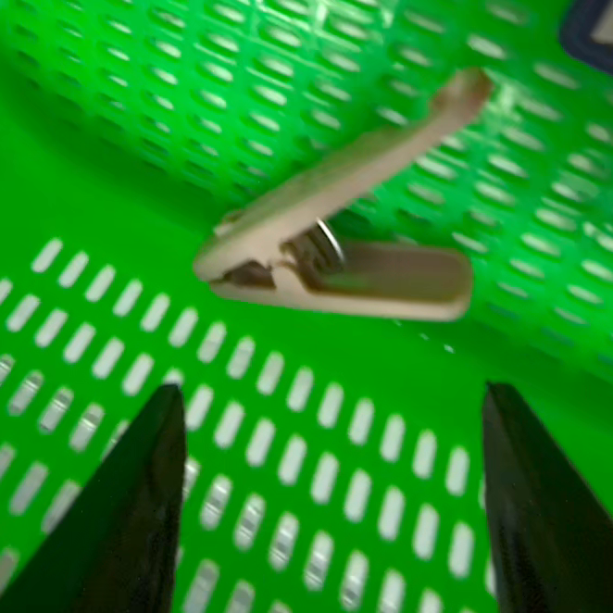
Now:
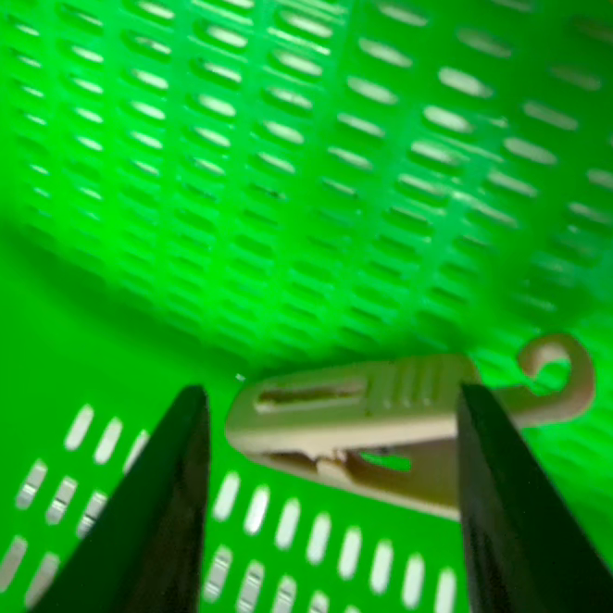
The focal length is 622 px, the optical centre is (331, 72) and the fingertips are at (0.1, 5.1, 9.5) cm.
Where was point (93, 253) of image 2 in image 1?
[74, 75]
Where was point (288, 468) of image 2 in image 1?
[249, 292]
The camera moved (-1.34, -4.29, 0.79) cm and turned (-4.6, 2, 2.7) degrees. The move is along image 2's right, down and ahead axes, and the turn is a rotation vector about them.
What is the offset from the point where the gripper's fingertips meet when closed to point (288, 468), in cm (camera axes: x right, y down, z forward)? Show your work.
In image 1: (249, 292)
Lens distortion: small
Corrected for the turn = (249, 292) rotated by (4.6, -2, -2.7) degrees = (238, 242)
Disparity in y = 242 - 468 = -226 px
Pixels from centre = 242 - 72 = 170 px
Depth = (focal length * move down - pixels from centre * move ahead) / disparity = (622 * (-4.29) - 170 * 0.79) / (-226) = (-2668.38 - 134.3) / (-226) = -2802.68 / (-226) = 12.4 cm
Right of the camera: about -0.9 cm
Down from the camera: about 7.4 cm
From the fingertips = (right, down, depth) - fingertips = (-0.9, 7.4, 12.4) - (0.1, 5.1, 9.5) = (-1.0, 2.3, 2.9) cm
Between the fingers? no
